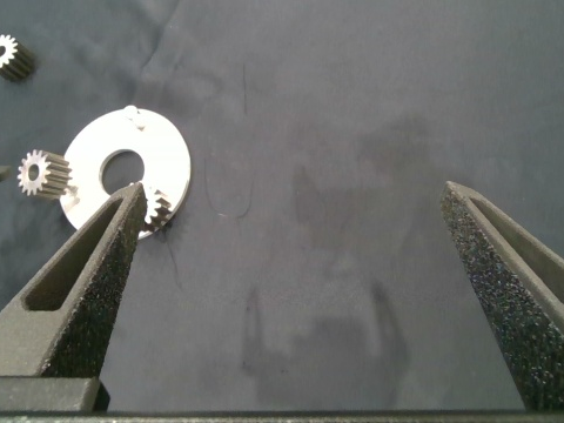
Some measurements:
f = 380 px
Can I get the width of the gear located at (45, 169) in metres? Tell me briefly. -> 0.046m wide.
